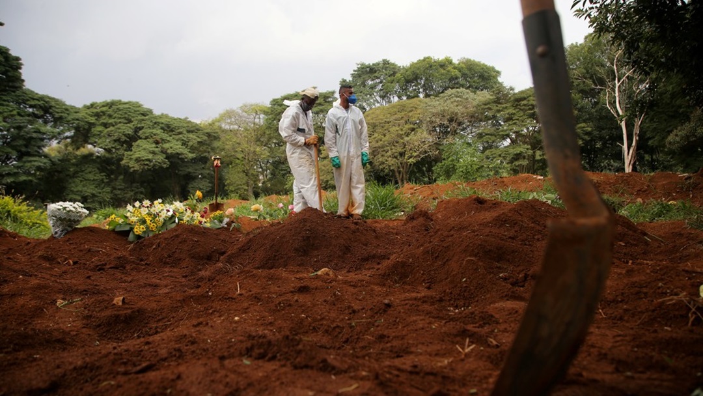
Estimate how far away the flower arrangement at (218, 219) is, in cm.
701.2
